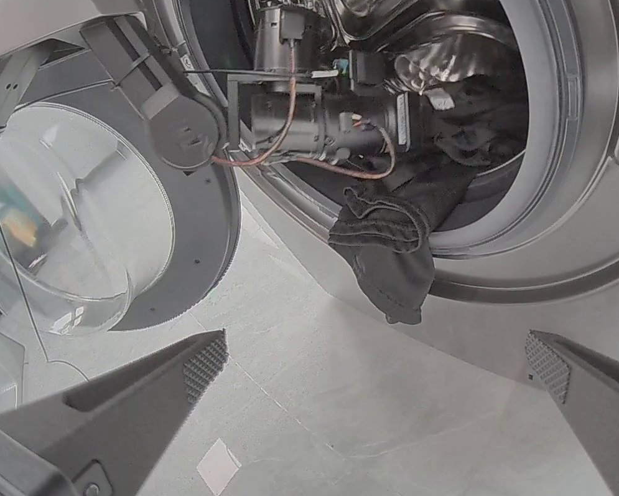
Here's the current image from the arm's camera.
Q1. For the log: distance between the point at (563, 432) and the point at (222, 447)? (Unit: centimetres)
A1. 58.1 cm.

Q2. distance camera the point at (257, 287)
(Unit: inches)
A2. 33.4 in.

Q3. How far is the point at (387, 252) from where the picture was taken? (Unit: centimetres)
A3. 27.8 cm.

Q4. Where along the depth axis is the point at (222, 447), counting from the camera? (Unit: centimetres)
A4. 60.7 cm.

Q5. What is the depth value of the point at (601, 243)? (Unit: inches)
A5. 5.3 in.

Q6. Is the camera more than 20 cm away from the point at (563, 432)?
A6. Yes.

